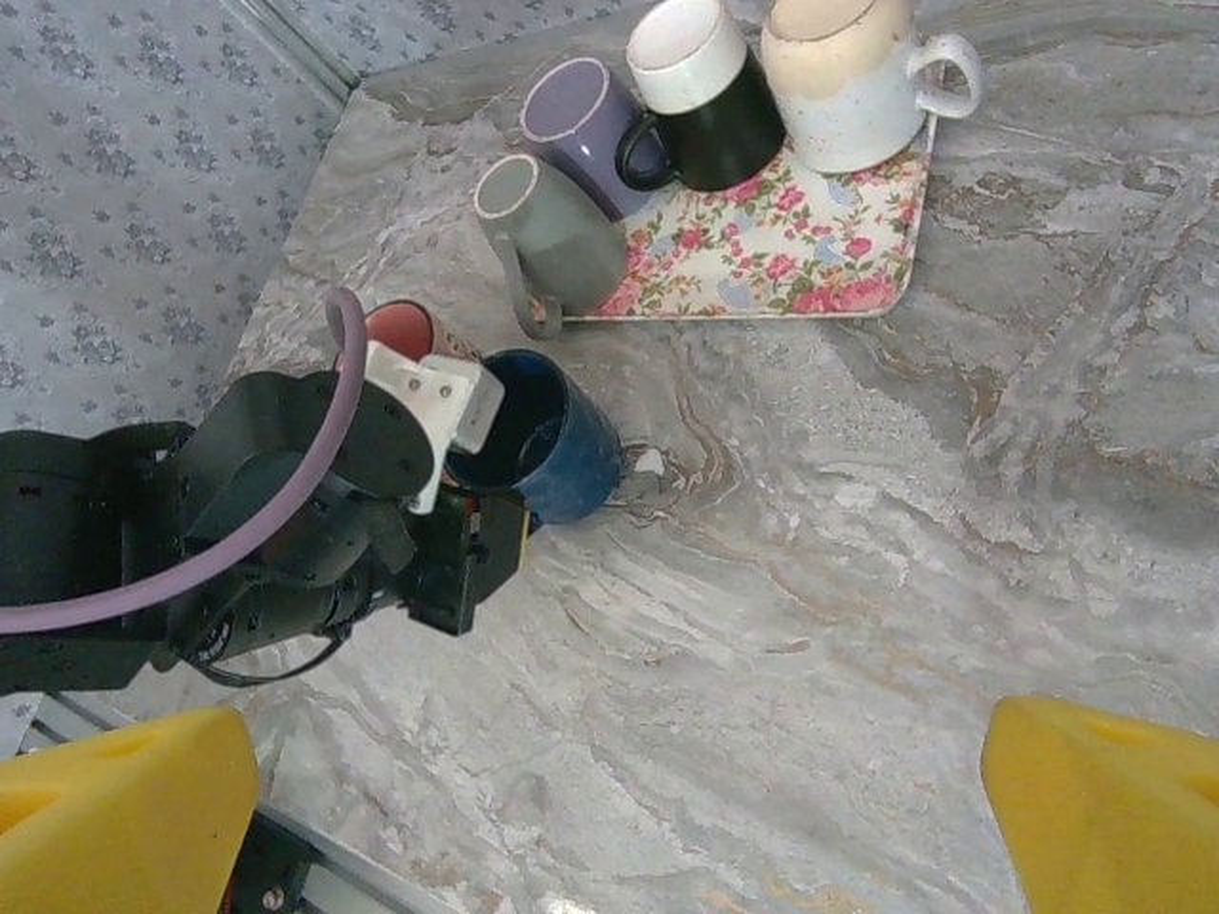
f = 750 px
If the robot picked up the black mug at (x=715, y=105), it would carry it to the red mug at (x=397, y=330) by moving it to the left in the frame.
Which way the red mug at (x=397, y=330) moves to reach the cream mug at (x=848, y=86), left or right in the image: right.
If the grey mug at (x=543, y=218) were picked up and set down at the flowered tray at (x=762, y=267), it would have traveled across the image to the right.
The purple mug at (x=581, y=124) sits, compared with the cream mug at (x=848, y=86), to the left in the photo.
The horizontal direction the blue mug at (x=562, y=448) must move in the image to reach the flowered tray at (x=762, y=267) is right.
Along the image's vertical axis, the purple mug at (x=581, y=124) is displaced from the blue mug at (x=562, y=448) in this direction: up.
